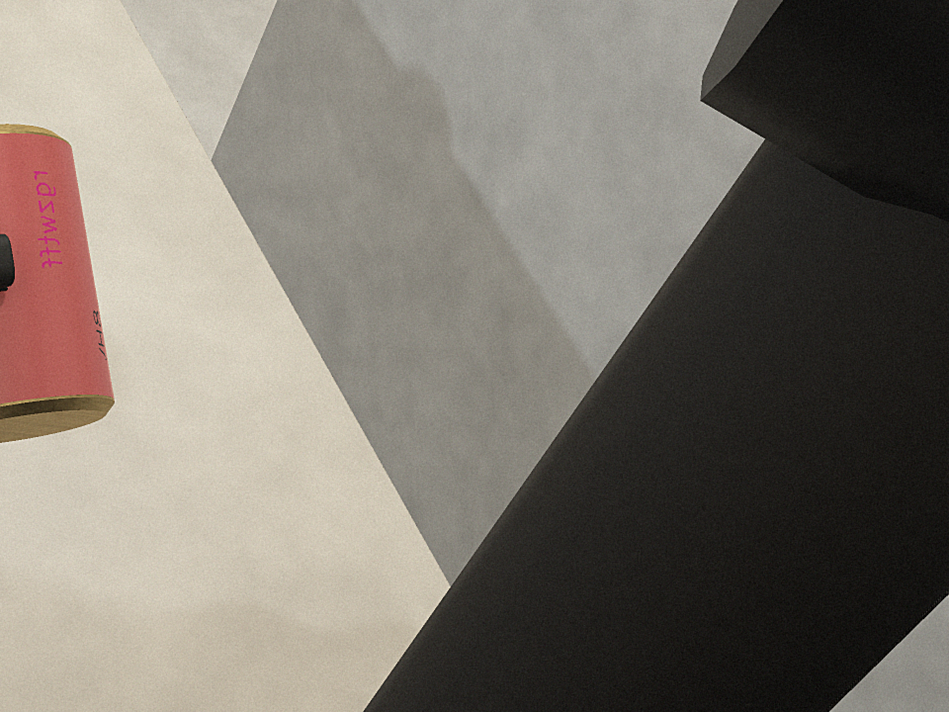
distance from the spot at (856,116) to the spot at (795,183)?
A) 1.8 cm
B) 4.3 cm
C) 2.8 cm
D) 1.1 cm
B
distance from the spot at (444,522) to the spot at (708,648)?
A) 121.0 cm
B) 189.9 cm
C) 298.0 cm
A
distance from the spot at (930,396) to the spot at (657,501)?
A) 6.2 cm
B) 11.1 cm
A
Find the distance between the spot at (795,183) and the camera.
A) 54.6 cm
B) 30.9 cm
B
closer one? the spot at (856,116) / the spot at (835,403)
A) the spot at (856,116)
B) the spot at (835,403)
A
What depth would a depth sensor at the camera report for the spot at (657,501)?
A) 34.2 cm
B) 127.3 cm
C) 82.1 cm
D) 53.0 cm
A
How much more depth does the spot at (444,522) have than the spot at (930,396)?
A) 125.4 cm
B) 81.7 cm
A
